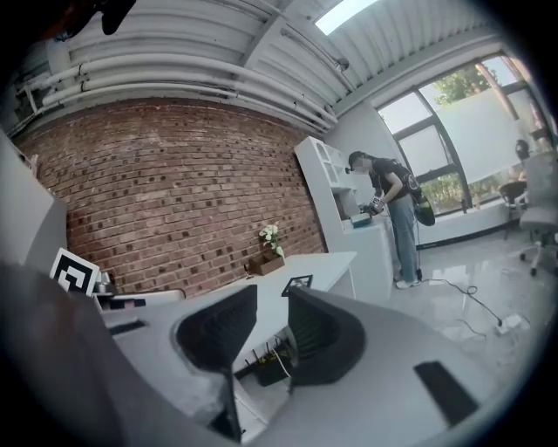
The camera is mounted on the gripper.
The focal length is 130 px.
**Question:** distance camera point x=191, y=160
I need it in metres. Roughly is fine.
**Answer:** Maybe 0.84 m.

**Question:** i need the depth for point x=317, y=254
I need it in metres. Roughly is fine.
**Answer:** Roughly 0.92 m.

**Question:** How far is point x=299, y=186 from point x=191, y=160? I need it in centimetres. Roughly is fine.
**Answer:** They're about 112 cm apart.

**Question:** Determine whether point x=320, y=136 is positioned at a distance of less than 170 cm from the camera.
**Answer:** no

